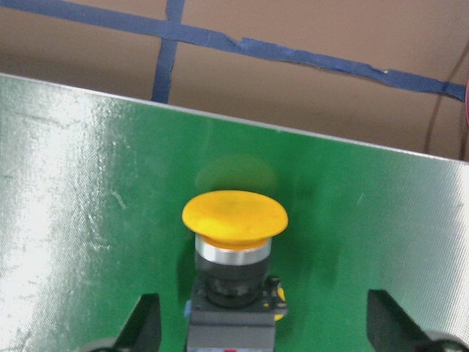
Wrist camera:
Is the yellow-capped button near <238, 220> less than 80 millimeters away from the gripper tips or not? yes
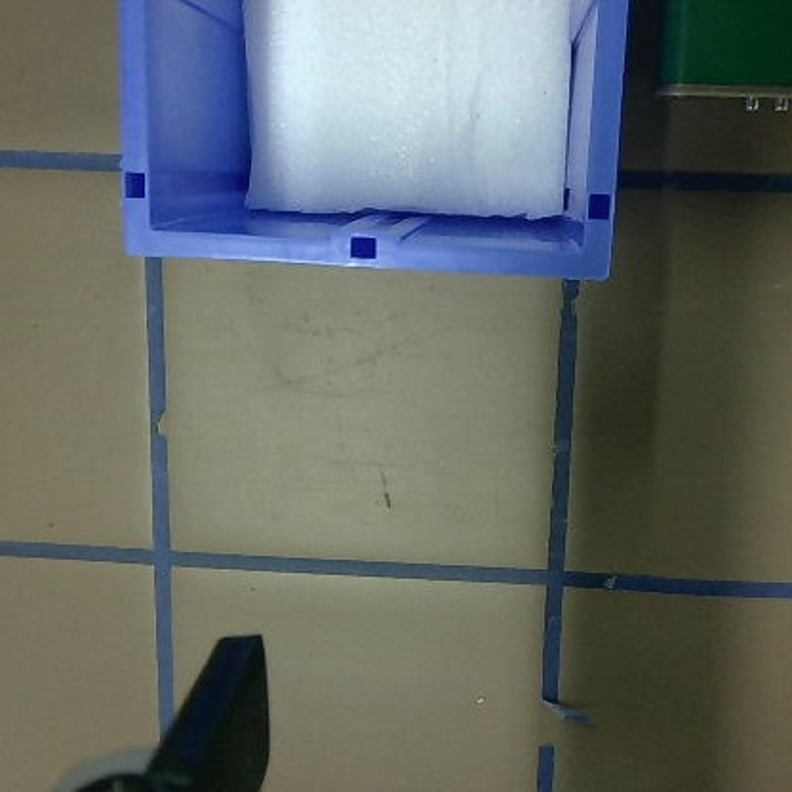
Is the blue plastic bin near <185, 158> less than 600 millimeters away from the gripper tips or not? yes
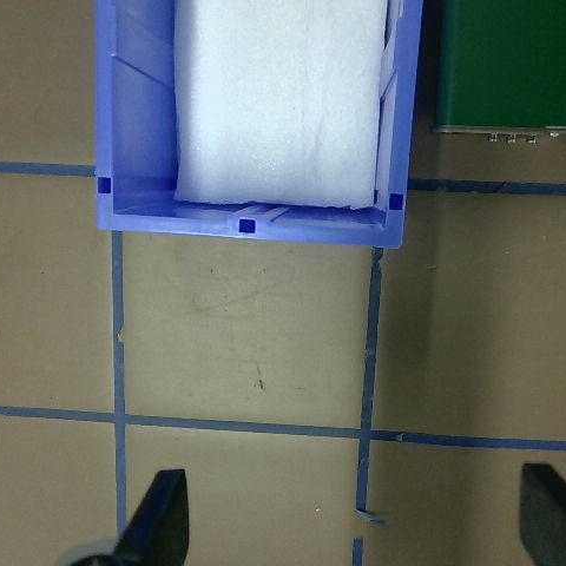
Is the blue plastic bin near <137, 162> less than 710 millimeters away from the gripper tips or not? yes
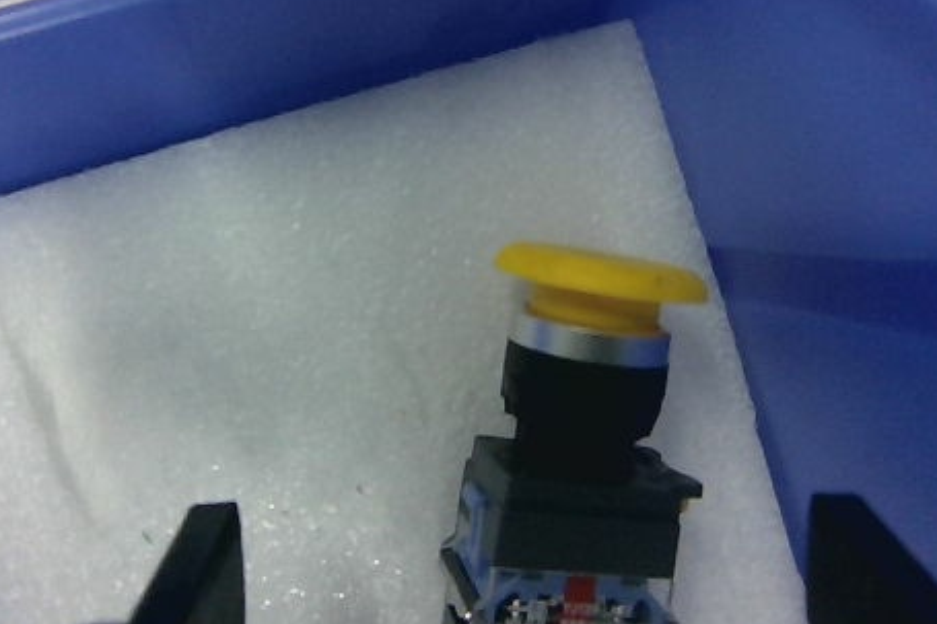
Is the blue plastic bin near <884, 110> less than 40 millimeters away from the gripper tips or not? no
